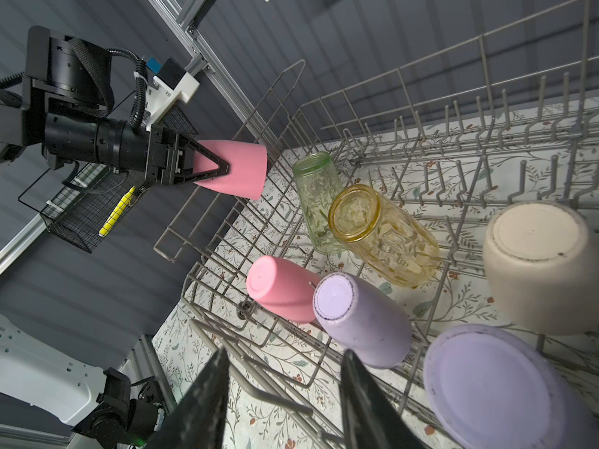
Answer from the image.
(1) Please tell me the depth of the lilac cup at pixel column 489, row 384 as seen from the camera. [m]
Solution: 0.140 m
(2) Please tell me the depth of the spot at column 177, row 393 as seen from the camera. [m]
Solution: 0.512 m
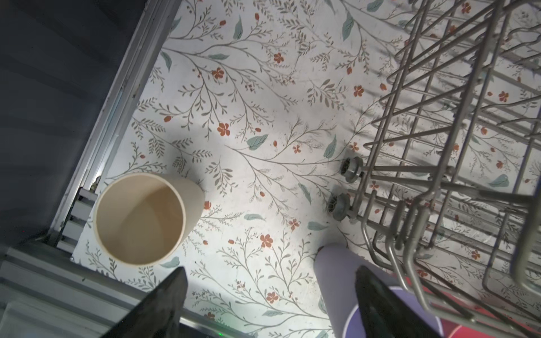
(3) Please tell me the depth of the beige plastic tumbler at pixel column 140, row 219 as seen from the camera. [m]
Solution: 0.215 m
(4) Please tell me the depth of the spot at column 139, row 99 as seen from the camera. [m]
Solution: 0.270 m
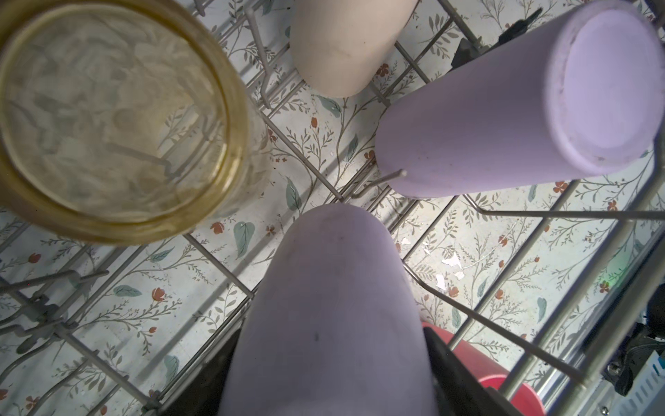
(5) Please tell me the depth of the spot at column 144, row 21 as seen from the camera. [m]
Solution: 0.058 m
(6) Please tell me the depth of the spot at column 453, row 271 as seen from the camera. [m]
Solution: 0.259 m
